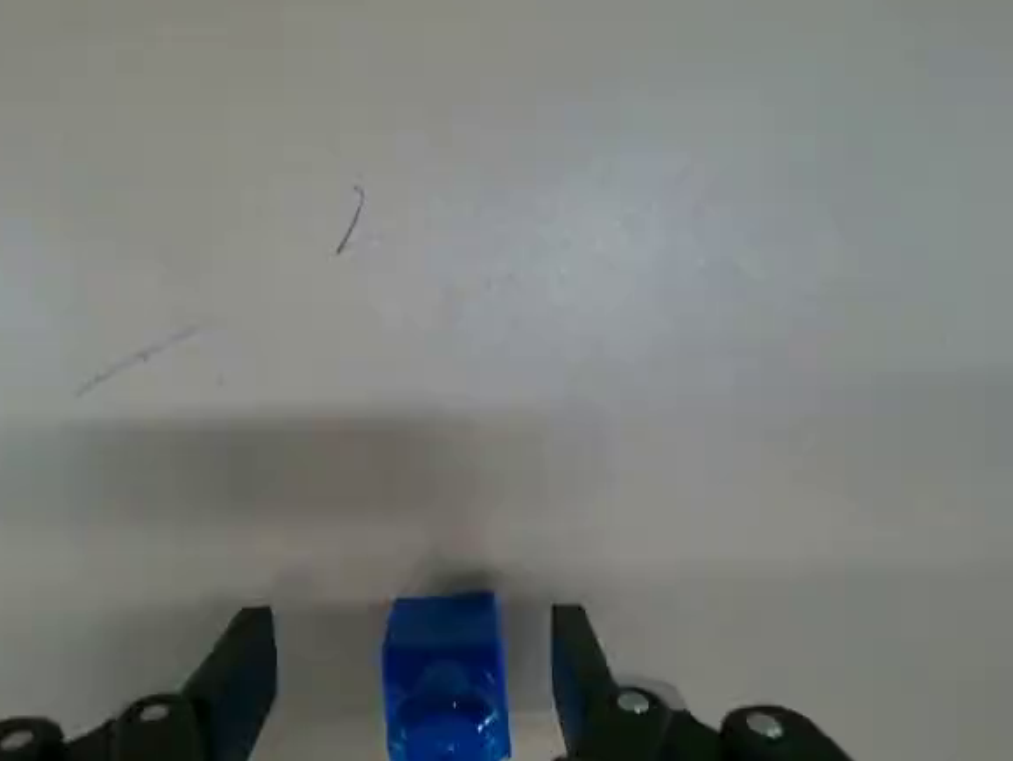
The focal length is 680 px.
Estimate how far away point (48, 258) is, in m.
0.20
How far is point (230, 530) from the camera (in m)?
0.20
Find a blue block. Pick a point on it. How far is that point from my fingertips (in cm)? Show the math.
Where the fingertips would meet: pixel (417, 626), depth: about 15.6 cm
Blue block: pixel (442, 647), depth: about 16.3 cm
Forward = object depth - fingertip depth = 16.3 - 15.6 = 0.7 cm
Right of the fingertips: about 0.6 cm
Down from the fingertips: about 0.8 cm
Total distance = sqrt(forward^2 + right^2 + down^2) = sqrt(0.7^2 + 0.6^2 + 0.8^2) = 1.2 cm
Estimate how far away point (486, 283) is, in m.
0.19
